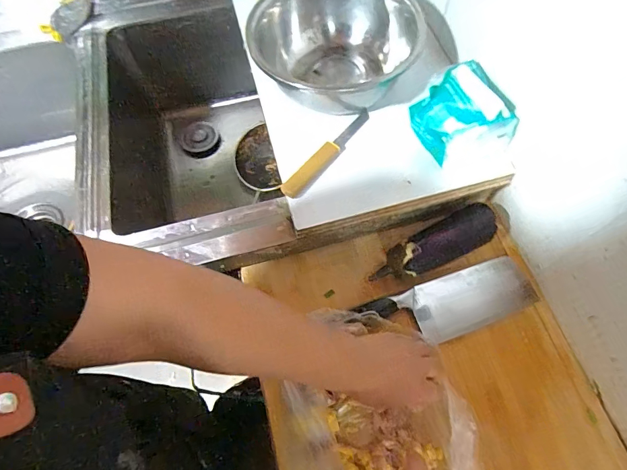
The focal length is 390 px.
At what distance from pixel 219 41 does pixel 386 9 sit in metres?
0.410

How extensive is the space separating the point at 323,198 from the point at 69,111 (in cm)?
68.4

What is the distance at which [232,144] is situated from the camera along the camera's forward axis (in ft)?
2.875

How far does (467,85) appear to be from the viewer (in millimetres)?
484

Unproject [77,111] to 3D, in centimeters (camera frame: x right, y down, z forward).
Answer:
(-50.4, -26.6, 85.9)

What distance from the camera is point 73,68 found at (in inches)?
30.97

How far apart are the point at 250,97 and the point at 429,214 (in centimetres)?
55.5

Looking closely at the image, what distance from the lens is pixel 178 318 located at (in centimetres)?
26.7

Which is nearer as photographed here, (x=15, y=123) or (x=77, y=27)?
(x=77, y=27)

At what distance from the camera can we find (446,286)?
51.8 cm

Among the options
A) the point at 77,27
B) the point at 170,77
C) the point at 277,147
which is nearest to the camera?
the point at 277,147

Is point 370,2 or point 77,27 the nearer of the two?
point 370,2

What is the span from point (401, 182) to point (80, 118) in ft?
2.469

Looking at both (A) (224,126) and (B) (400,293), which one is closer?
(B) (400,293)

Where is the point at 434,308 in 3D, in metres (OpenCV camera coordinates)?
(0.162, 0.098, 0.507)

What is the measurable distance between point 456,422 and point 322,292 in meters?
0.237

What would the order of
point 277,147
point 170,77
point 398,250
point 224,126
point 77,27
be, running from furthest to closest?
1. point 224,126
2. point 170,77
3. point 77,27
4. point 277,147
5. point 398,250

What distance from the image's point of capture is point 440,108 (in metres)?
0.482

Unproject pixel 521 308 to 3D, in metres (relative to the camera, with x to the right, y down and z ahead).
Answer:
(0.279, 0.099, 0.502)

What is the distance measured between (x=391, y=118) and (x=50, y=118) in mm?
747

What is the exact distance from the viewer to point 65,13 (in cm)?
74.6

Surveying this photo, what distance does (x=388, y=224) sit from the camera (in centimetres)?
54.6

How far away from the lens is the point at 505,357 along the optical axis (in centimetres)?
48.2
